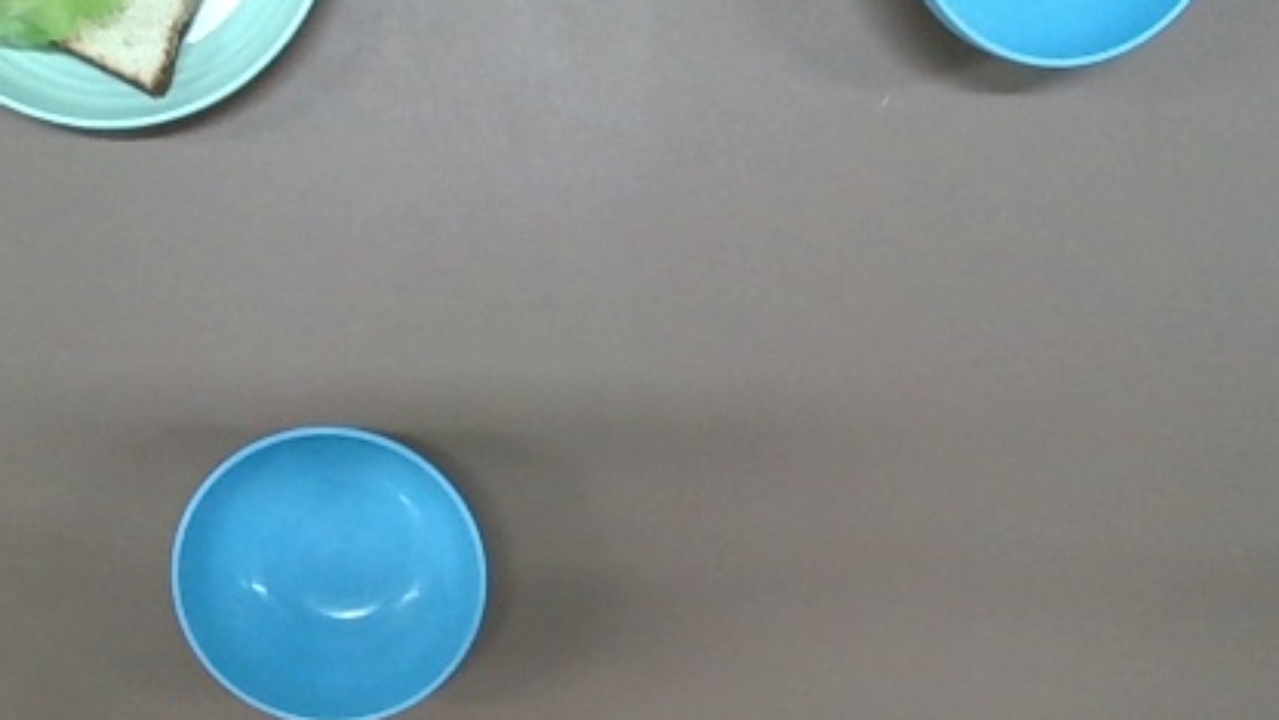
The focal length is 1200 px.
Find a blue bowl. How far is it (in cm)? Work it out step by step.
Pixel: (330, 558)
Edge pixels: (173, 576), (484, 576)
Apparent size = 484 − 173 = 311 px
Physical size ≈ 13.4 cm
Depth = focal length × physical size ÷ apparent size = 1200 × 13.4 ÷ 311 = 51.7 cm
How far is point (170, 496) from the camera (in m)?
0.552
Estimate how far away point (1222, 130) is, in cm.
53.6
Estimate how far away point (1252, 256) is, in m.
0.549
